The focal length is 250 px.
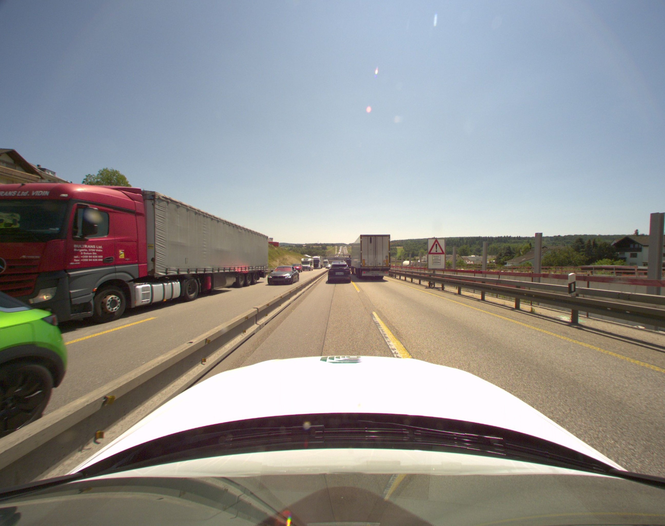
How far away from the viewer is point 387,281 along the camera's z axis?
2092 cm

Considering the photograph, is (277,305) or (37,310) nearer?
(37,310)

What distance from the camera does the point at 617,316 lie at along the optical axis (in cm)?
497

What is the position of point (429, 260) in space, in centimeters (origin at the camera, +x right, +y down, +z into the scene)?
(598, -5, 1616)

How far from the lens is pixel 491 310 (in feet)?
25.4

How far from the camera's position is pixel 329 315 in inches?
282

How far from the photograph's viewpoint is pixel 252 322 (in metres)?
5.43

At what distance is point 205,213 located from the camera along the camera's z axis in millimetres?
11606

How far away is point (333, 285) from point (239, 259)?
6.21 metres

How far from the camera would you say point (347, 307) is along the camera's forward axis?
27.9 ft

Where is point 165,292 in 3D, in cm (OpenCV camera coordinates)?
(-608, 107, 879)

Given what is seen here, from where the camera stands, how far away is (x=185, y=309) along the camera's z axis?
868cm

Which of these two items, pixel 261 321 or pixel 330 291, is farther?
pixel 330 291

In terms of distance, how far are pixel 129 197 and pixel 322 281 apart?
14634mm

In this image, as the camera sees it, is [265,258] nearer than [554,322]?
No

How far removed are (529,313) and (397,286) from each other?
8.85 m

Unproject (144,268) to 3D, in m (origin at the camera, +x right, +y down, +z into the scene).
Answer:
(-6.18, 0.22, 7.98)

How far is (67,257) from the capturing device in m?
6.13

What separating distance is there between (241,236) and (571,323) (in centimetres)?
1568

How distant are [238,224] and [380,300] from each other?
9913mm

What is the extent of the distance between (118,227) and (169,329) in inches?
132

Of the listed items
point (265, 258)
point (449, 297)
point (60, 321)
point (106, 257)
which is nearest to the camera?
point (60, 321)

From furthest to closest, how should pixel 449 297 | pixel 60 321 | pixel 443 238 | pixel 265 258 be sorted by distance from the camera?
pixel 265 258 → pixel 443 238 → pixel 449 297 → pixel 60 321
